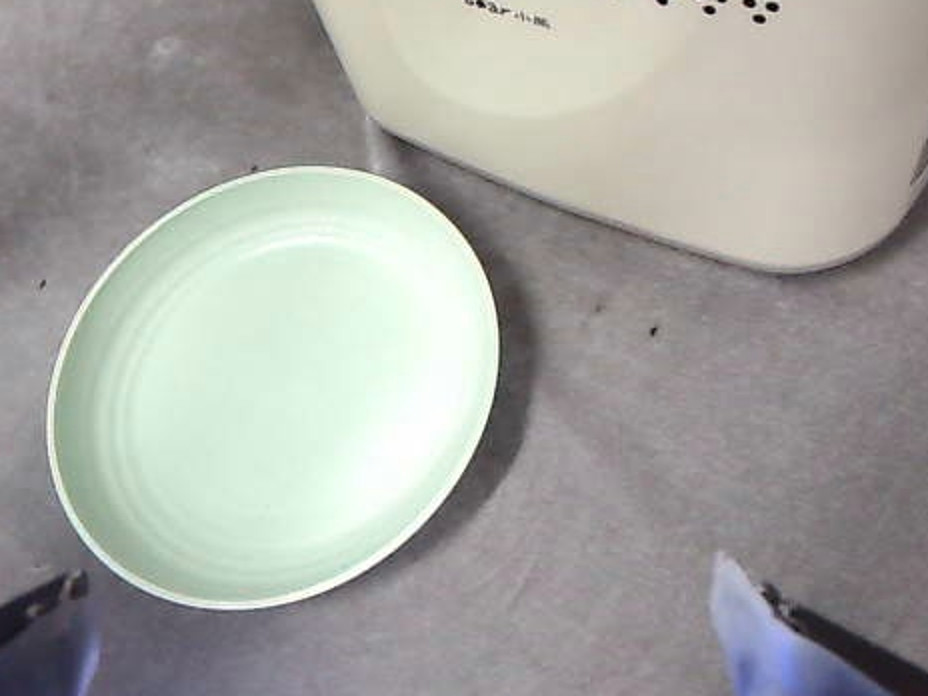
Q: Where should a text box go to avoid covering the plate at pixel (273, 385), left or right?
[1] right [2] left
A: 1
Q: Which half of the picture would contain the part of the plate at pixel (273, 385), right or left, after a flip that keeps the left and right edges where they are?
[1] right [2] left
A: 2
